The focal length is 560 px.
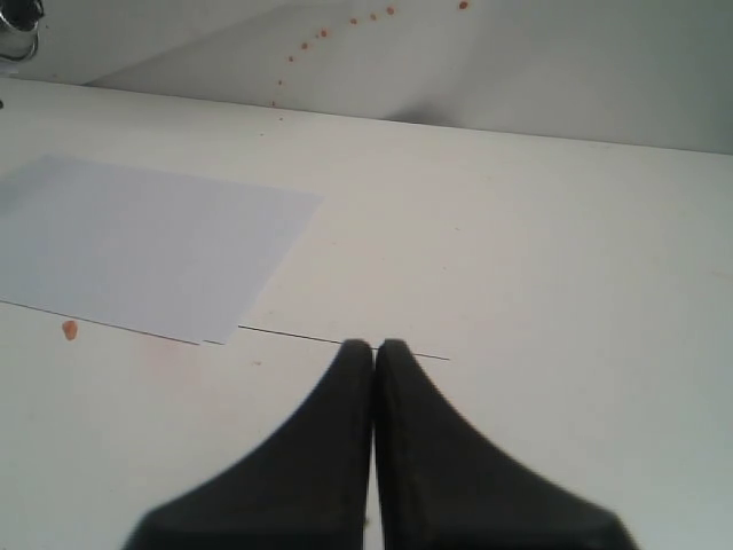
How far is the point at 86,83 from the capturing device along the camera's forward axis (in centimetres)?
77.8

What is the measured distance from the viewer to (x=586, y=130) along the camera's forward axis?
66.4 centimetres

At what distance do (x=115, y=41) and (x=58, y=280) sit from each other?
0.43 m

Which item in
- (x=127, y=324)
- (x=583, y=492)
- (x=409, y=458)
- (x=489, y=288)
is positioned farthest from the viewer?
(x=489, y=288)

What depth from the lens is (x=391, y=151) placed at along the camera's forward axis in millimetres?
632

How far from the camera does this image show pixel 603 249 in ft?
1.57

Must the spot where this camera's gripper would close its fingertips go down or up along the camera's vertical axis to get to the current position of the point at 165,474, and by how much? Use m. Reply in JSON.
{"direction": "down", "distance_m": 0.081}

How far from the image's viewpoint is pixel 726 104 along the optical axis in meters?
0.61

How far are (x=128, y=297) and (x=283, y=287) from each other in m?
0.11

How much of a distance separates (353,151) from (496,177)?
15.9 cm

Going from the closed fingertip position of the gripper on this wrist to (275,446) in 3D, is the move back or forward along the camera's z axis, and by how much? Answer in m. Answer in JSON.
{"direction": "back", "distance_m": 0.046}

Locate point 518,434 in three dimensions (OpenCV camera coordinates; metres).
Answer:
(0.086, 0.103, 0.321)

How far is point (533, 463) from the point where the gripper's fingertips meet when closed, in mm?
221

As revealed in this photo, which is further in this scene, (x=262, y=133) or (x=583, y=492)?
(x=262, y=133)

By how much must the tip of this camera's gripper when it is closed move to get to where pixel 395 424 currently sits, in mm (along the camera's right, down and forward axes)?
(3, -9, -38)

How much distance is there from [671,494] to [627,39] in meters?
0.48

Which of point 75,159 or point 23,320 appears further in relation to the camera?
point 75,159

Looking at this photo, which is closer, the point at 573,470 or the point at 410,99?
the point at 573,470

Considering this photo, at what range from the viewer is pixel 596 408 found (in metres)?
0.34

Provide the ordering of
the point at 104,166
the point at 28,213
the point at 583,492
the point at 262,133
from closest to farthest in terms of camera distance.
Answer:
1. the point at 583,492
2. the point at 28,213
3. the point at 104,166
4. the point at 262,133

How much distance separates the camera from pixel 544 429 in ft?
1.07

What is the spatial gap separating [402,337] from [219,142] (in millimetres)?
367

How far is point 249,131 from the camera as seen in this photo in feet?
2.20

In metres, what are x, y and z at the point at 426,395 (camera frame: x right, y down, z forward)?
(0.010, 0.023, 0.091)

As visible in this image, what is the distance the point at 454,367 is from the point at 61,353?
0.25 metres

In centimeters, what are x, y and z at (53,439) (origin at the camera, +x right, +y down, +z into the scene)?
(-16.9, 10.1, 30.9)

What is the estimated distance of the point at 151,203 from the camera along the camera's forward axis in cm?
52.2
